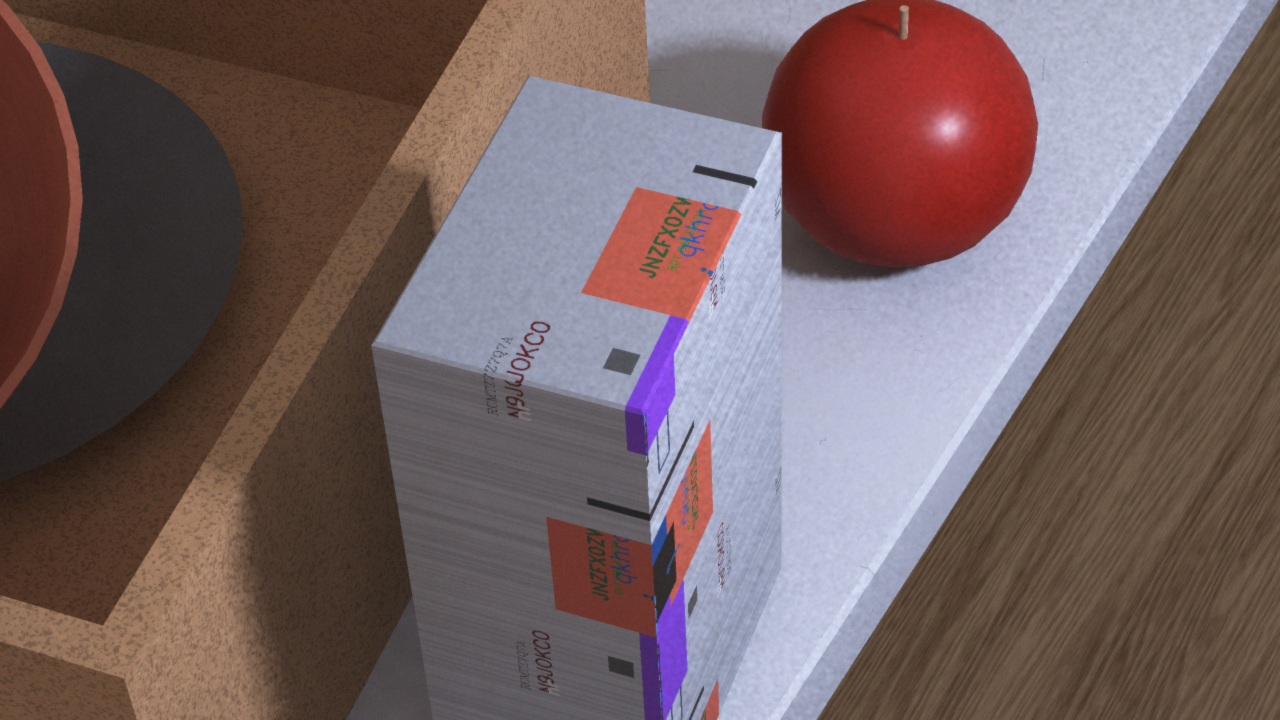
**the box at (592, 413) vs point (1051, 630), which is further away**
point (1051, 630)

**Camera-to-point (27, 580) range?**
741mm

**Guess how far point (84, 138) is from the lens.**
840mm

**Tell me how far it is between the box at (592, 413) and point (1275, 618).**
1386mm

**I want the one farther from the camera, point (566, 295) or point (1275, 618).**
point (1275, 618)

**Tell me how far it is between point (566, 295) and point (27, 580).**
225mm

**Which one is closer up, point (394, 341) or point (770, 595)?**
point (394, 341)

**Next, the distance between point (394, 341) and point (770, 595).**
186mm

